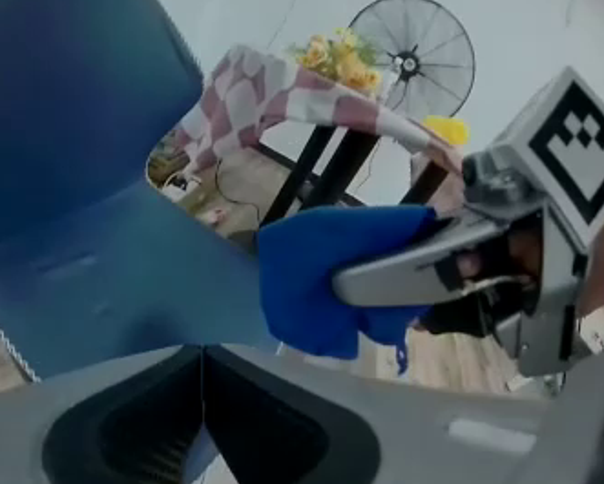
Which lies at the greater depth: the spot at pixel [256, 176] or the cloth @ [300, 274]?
The spot at pixel [256, 176]

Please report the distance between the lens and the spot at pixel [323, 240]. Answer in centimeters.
18.1cm

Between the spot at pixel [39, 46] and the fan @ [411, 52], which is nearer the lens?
The spot at pixel [39, 46]

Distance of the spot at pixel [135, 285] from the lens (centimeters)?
31.4cm

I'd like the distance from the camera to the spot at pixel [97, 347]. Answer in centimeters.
23.2cm

